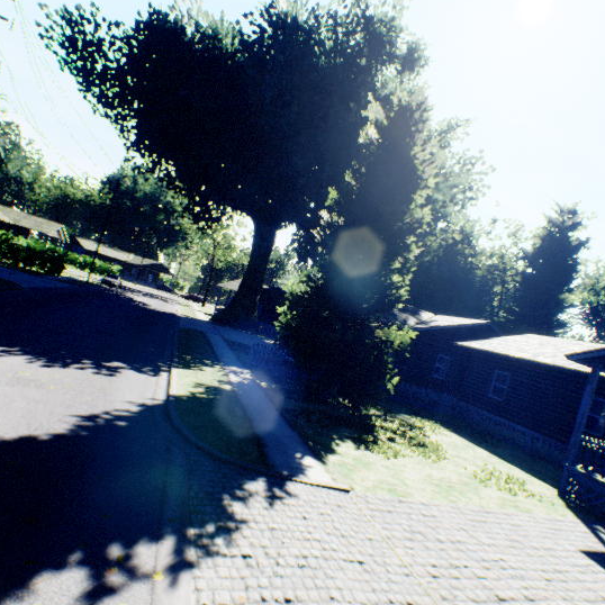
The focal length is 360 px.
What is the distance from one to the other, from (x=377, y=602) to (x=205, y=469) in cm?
341

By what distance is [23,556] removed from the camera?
11.5 ft

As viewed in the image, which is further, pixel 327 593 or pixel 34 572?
pixel 327 593

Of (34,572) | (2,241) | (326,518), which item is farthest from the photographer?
(2,241)

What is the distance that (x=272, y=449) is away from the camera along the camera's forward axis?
7.89 m

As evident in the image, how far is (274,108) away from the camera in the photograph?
31765 mm

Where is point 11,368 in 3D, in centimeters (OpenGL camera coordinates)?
(-675, -155, -851)

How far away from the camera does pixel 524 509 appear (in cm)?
900

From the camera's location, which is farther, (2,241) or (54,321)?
(2,241)

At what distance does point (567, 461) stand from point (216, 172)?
102 ft

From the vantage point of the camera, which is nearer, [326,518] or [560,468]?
[326,518]

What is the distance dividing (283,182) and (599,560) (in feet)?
101

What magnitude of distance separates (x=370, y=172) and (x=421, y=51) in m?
33.1

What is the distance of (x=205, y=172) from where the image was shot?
31.9 metres

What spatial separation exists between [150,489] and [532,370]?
19569 mm

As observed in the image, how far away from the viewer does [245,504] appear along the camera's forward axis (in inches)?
216

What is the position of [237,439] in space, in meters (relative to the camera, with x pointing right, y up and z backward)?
(-1.42, -3.04, -7.89)

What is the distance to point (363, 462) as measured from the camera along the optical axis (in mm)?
9057

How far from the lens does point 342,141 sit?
31060 millimetres

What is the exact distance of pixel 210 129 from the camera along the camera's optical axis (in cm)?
3220

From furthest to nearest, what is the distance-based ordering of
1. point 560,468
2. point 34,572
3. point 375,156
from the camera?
1. point 560,468
2. point 375,156
3. point 34,572

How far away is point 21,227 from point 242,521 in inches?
2878

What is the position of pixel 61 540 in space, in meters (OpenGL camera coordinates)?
(-2.58, -2.56, -3.82)
